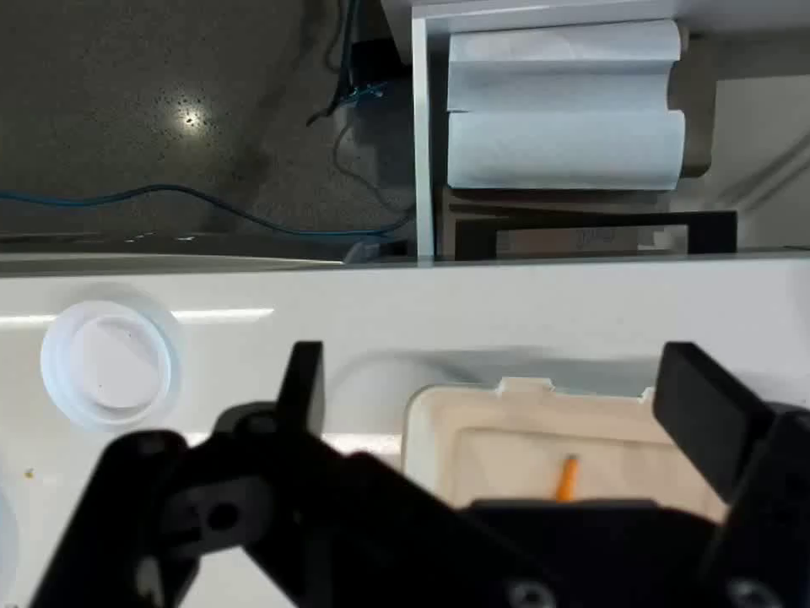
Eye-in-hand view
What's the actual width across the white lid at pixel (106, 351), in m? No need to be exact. 0.09 metres.
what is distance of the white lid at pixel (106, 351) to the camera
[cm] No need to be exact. 44 centimetres.
